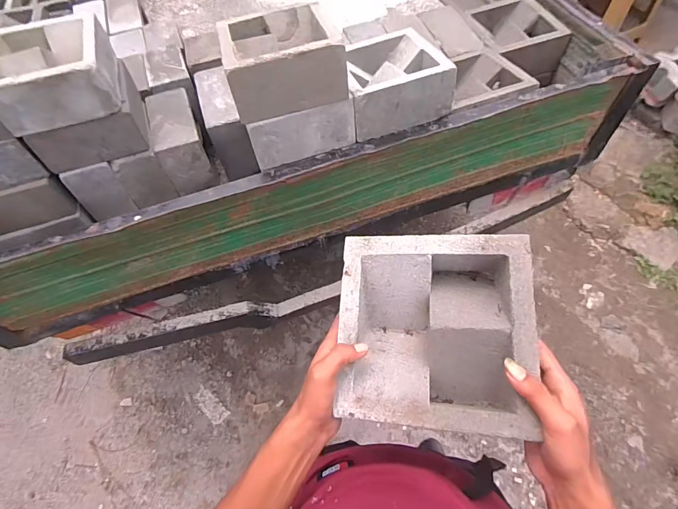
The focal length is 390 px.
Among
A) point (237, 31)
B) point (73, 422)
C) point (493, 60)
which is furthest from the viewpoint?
point (73, 422)

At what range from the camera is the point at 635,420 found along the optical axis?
4.501 ft

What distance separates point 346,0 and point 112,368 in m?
1.667

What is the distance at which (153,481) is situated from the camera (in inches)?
50.02

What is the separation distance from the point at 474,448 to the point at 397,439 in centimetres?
25.9

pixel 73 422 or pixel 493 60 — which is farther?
pixel 73 422

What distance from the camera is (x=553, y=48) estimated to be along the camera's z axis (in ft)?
3.245

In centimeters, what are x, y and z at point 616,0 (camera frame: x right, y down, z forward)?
(126.3, -115.7, 183.2)

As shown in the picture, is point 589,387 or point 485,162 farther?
point 589,387

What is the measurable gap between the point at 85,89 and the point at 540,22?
104.7cm

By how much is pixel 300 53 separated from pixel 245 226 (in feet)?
1.187

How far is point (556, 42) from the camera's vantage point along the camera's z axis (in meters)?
0.978

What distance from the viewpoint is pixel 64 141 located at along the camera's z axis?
29.53 inches

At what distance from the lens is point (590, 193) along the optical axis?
181.2 cm

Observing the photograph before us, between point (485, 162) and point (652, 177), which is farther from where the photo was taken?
point (652, 177)

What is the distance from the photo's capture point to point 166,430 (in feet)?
4.468

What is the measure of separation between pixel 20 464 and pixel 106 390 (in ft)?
1.065

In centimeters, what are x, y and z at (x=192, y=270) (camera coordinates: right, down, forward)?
(-32.9, 3.6, 85.6)

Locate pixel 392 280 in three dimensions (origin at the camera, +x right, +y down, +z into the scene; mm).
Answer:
(62, 31, 456)

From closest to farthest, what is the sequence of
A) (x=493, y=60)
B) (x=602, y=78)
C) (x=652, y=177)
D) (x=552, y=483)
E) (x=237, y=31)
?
1. (x=552, y=483)
2. (x=237, y=31)
3. (x=602, y=78)
4. (x=493, y=60)
5. (x=652, y=177)

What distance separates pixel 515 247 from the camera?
0.412m

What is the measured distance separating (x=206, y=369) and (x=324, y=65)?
48.57 inches

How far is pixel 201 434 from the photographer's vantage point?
1357 mm
